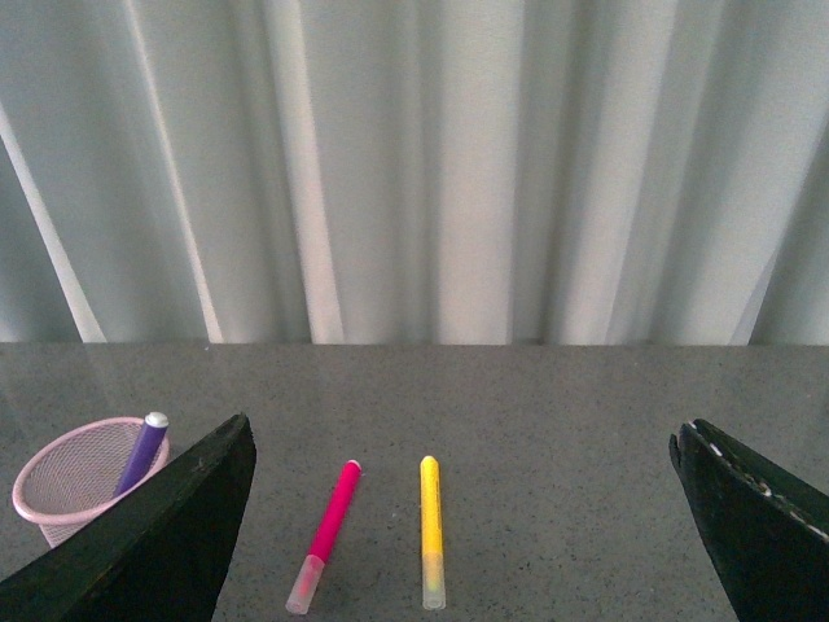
**If objects in the photo were listed from top to bottom, which of the purple pen seen at (153, 428) or the pink pen seen at (303, 590) would come earlier? Return JSON.**
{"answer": "the purple pen"}

**Were this image turned on its side clockwise, would the purple pen seen at (153, 428) be shown below or above the pink pen seen at (303, 590)? Return JSON.**
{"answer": "above"}

**If I drag the pink pen seen at (303, 590) straight away from the purple pen seen at (153, 428), which way does it move in the image, right or left? Return JSON.**
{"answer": "right"}

